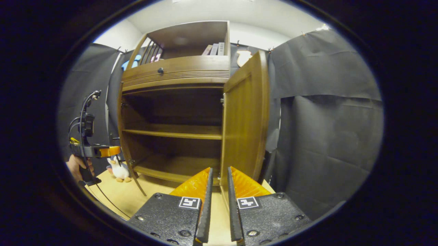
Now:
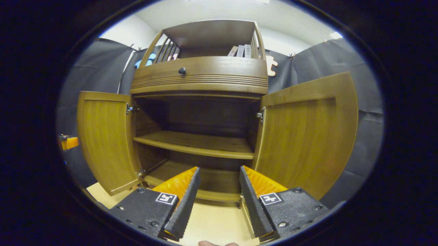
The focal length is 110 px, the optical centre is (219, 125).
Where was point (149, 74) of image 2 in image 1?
[135, 75]
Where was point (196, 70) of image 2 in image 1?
[171, 69]
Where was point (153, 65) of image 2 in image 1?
[138, 66]
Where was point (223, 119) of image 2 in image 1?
[201, 109]
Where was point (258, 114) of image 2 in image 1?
[221, 100]
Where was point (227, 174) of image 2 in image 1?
[208, 160]
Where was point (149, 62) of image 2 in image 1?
[135, 63]
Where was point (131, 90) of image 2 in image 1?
[120, 89]
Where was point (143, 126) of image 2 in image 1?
[132, 120]
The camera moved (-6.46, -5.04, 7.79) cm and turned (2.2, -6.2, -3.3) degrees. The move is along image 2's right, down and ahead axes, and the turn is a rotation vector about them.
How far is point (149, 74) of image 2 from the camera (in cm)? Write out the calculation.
Match in image 1: (135, 75)
Lens distortion: too large to triangulate
Depth by eye ≈ 34.1 cm
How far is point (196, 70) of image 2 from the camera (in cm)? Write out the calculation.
Match in image 1: (171, 69)
Lens distortion: too large to triangulate
Depth by eye ≈ 32.4 cm
